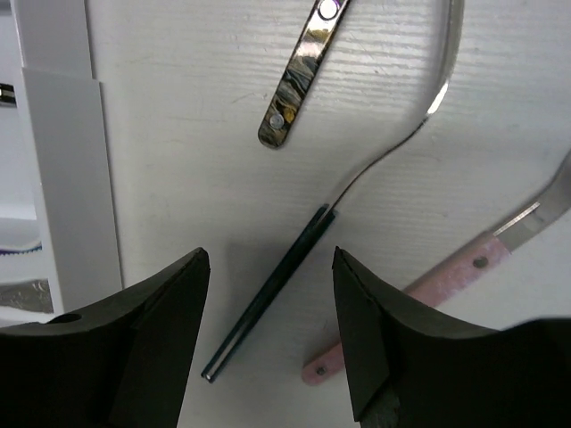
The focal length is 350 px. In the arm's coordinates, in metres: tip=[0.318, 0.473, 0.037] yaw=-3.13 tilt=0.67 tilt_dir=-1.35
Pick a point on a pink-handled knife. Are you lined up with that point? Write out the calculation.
Pink-handled knife: pixel (491, 249)
Spot straight below the gripper: (279, 243)
Gap right in the image ≈ 0.092 m
Gap up in the image ≈ 0.005 m
Image right, in the arm's axes = (cos(yaw), sin(yaw)) = (cos(-3.13), sin(-3.13)) = (-1.000, -0.012)
Image up, in the arm's axes = (-sin(yaw), cos(yaw)) = (0.012, -1.000)
Move = gap right × image right + gap up × image up = 0.092 × (-1.000, -0.012) + 0.005 × (0.012, -1.000) = (-0.092, -0.006) m
Target = tip + move = (0.318, 0.473) + (-0.092, -0.006) = (0.226, 0.467) m
Distance to move = √((-0.092)² + (-0.006)²) = 0.092 m
Lined up (within 0.02 m)? 0.092 ≥ 0.02, so no
